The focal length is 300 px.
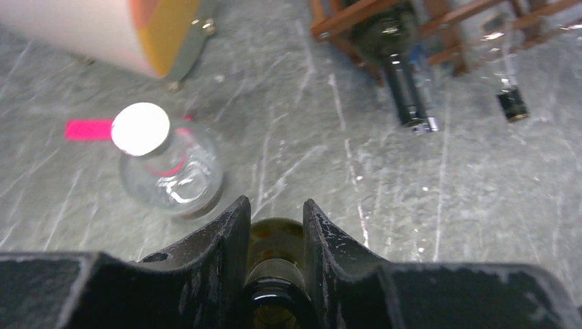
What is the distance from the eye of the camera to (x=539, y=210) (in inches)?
19.76

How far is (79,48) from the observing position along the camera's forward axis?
0.311 meters

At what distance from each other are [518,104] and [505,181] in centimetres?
14.0

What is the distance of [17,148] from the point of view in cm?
37.3

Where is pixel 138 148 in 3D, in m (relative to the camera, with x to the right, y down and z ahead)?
(-0.091, -0.011, 0.177)

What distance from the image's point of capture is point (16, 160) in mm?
370

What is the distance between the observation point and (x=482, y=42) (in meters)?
0.372

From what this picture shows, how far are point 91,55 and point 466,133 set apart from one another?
0.559 m

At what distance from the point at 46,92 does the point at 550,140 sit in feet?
2.708

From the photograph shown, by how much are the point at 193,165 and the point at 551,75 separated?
27.76 inches

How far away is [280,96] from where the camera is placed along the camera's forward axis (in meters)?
0.459

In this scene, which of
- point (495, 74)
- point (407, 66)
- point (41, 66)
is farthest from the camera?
point (41, 66)

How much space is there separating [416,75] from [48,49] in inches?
20.02

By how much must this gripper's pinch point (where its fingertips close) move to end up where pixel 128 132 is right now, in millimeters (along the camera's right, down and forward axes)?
(-91, -38, 28)

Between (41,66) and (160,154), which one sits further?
(41,66)

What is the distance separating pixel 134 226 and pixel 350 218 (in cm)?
29.4

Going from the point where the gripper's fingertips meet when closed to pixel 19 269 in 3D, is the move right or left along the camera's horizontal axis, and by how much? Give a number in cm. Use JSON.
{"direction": "left", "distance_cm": 2.4}

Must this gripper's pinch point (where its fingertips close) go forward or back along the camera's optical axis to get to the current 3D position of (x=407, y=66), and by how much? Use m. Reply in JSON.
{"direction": "forward", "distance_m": 0.173}

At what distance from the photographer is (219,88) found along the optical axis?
0.444m

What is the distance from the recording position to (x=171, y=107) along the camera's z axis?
1.386ft

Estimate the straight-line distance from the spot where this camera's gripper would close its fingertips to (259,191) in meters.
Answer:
0.273

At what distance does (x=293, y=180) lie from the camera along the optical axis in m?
0.432

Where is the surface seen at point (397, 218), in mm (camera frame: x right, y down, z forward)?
(162, 79, 449)

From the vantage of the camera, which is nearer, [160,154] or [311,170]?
[160,154]

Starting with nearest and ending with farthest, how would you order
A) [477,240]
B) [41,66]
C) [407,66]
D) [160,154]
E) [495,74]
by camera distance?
[160,154] < [407,66] < [495,74] < [41,66] < [477,240]

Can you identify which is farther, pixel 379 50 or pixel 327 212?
pixel 327 212

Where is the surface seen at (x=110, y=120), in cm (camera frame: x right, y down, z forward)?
(-24.2, -6.2, 39.7)
